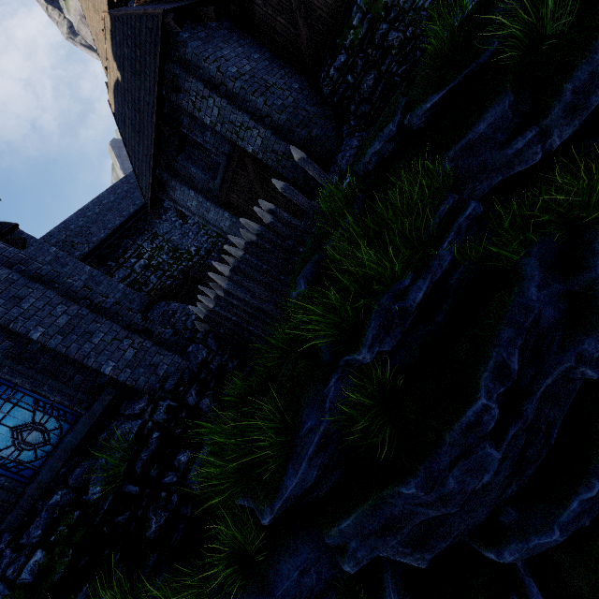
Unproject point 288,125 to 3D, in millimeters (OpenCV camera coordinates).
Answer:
(-316, -5104, 8805)

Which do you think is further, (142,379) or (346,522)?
(142,379)

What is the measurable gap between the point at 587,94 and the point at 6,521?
1014 centimetres

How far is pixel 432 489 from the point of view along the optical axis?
10.1 feet

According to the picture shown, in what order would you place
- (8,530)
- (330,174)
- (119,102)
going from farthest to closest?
(119,102)
(330,174)
(8,530)

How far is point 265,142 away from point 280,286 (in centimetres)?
501

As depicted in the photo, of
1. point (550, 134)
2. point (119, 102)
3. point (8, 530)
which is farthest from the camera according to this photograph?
point (119, 102)

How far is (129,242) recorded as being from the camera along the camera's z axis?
2128 centimetres

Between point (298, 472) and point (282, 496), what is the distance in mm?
383

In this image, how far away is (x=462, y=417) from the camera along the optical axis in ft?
9.88

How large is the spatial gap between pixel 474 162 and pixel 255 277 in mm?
4654

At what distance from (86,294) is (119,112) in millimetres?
8624

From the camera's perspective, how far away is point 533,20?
4184 mm

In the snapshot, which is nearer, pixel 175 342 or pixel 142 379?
pixel 142 379

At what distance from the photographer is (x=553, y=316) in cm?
352

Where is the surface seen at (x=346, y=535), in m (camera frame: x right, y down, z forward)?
(0.58, 2.92, 3.70)

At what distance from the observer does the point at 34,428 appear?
5.61 metres

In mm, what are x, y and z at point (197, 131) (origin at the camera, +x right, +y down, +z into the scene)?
(-3343, -5530, 9859)

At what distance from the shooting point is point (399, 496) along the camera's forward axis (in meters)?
3.23

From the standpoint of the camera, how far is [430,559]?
3961mm

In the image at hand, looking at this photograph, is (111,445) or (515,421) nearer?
(515,421)

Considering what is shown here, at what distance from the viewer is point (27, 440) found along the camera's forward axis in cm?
564

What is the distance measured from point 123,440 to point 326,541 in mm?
4098
